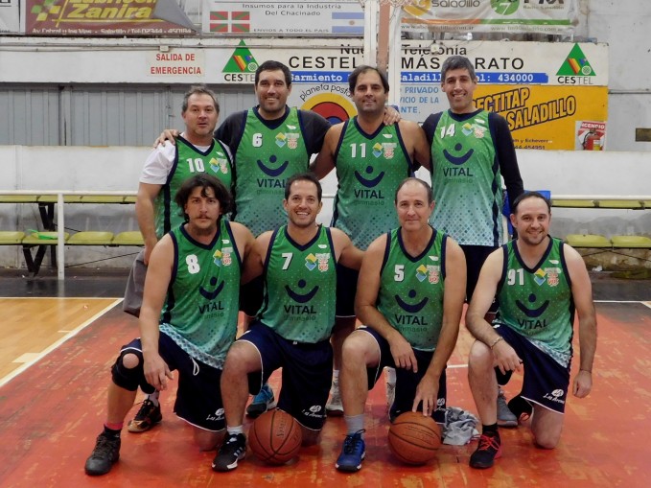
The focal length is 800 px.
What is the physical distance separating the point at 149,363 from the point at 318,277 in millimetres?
830

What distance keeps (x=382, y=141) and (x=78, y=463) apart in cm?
202

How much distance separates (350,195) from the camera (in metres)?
3.99

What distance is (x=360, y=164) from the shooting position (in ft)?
12.9

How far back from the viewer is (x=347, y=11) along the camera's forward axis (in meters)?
10.7

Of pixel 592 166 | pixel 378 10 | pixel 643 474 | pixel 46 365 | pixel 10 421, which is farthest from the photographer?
pixel 592 166

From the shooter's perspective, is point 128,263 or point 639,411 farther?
point 128,263

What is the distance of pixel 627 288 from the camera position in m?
8.65

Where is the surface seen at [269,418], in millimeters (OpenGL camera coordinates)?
(-234, -734, -3373)

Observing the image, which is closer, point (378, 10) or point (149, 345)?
point (149, 345)

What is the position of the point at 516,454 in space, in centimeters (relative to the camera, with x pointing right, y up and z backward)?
(83, -92, -349)

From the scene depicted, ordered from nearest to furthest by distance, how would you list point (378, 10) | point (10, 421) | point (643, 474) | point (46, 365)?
point (643, 474) < point (10, 421) < point (46, 365) < point (378, 10)

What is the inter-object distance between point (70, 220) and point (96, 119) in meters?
1.81

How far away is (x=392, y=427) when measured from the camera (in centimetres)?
340

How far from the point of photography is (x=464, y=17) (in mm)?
10694

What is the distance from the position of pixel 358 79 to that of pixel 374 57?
10.8ft

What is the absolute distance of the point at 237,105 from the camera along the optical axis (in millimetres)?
11149

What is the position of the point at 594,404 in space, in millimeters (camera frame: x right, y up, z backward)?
(1419, -843, -4222)

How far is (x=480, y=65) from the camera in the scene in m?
10.7

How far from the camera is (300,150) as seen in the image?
13.1 ft

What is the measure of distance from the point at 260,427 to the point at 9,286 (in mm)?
6126

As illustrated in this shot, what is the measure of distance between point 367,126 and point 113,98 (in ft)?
26.3

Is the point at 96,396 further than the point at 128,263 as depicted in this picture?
No
